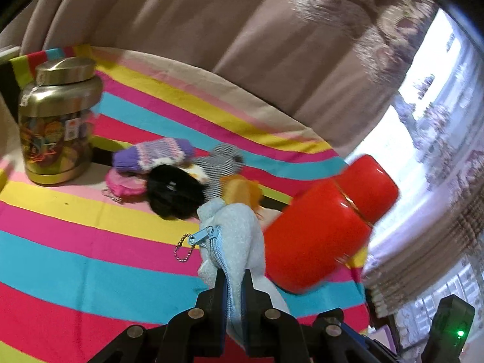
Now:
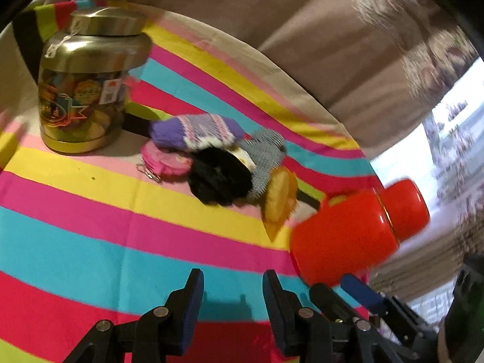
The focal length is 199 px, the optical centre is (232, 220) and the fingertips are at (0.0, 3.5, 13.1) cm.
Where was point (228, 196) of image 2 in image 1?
[183, 209]
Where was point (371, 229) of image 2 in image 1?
[336, 217]
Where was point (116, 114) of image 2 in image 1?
[82, 148]
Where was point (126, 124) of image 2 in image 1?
[94, 157]
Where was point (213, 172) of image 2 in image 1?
[166, 188]
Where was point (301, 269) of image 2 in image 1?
[275, 270]
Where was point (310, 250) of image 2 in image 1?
[280, 251]
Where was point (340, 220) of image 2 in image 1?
[303, 216]
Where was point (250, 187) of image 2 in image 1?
[203, 198]
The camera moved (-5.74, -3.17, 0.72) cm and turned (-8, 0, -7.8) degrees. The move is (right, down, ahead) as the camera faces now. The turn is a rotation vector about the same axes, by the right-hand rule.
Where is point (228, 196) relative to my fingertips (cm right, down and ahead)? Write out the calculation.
Same point in image 1: (183, 209)
Lens distortion: small
Without the rotation = (183, 209) rotated by (8, 0, 7.8) degrees = (186, 174)
Shift in x = 186 - 228 = -42 px
Pixels from centre = 186 - 232 = -46 px
Depth = (focal length * move right - pixels from centre * move ahead) / shift = (199 * (-5.74) - (-46) * 0.72) / (-42) = (-1142.26 - (-33.12)) / (-42) = -1109.14 / (-42) = 26.4 cm
Right of the camera = (x - centre x) * depth / focal length = (228 - 232) * 26.4 / 199 = -0.5 cm
Down from the camera = (y - centre y) * depth / focal length = (196 - 220) * 26.4 / 199 = -3.2 cm
Offset = (right, down, depth) - fingertips = (-0.5, -3.2, 26.4) - (0.0, 3.5, 13.1) = (-0.5, -6.7, 13.3) cm
If I closed now, would that point be between the fingertips? no
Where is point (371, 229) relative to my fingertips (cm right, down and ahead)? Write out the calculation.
Same point in image 1: (336, 217)
Lens distortion: too large to triangulate
Estimated depth ≈ 21.3 cm
Right of the camera ≈ 18.2 cm
Down from the camera ≈ 1.1 cm
Offset = (right, down, depth) - fingertips = (18.2, 1.1, 21.3) - (0.0, 3.5, 13.1) = (18.2, -2.4, 8.2) cm
If I closed now, would that point be between the fingertips? no
